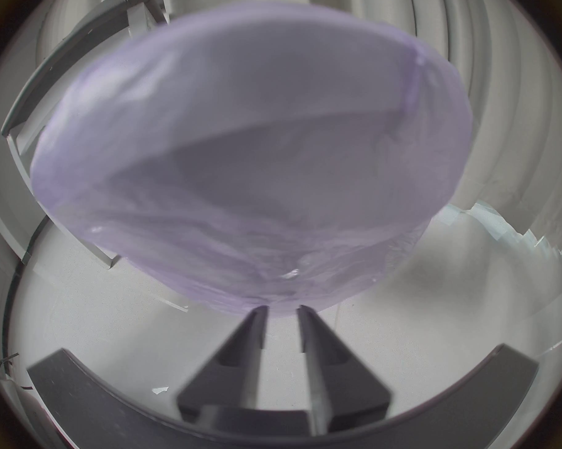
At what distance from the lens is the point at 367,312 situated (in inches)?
7.38

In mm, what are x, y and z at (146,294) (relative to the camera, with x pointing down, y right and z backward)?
(133, -255, -232)

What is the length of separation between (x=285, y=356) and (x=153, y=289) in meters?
0.263

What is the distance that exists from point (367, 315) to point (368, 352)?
50 millimetres

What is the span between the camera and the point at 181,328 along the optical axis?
0.194 m

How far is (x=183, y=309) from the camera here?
0.704 feet

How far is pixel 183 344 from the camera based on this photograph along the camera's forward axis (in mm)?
177

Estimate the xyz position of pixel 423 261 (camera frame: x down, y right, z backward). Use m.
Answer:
(0.064, 0.251, -0.218)

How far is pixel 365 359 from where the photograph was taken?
0.483ft

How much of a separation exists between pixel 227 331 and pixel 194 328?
5.5 cm

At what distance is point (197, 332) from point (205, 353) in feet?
0.109

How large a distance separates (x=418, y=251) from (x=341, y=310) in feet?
0.602

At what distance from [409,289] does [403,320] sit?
5.0cm

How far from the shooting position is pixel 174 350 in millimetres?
170

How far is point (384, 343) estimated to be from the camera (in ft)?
0.509

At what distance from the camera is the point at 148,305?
0.217 meters

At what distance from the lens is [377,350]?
0.497 feet

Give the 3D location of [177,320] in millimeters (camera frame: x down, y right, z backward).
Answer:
(152, -163, -202)
